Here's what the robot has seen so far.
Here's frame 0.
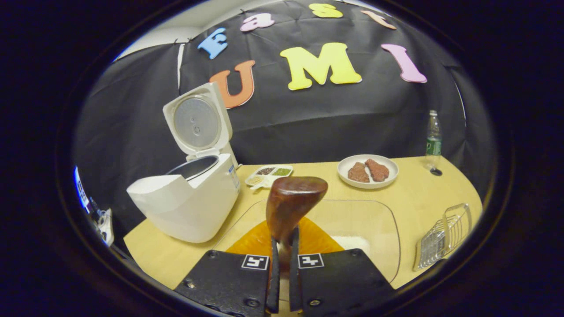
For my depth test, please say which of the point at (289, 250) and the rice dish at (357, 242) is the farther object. the rice dish at (357, 242)
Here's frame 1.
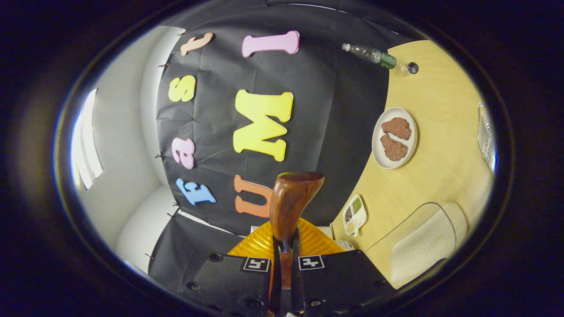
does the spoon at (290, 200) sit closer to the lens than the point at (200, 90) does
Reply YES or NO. YES
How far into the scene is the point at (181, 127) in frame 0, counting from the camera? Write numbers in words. thirty-eight centimetres
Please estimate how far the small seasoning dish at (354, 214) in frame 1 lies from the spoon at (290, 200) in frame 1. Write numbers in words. fifty-seven centimetres
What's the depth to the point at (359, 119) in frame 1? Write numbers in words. fifty-two centimetres
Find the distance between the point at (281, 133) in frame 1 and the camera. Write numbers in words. sixty-two centimetres
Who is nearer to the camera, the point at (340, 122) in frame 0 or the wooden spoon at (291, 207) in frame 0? the wooden spoon at (291, 207) in frame 0
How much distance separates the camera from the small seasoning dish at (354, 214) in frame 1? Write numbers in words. fifty-one centimetres
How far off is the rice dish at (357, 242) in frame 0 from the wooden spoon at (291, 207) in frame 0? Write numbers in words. twenty-two centimetres
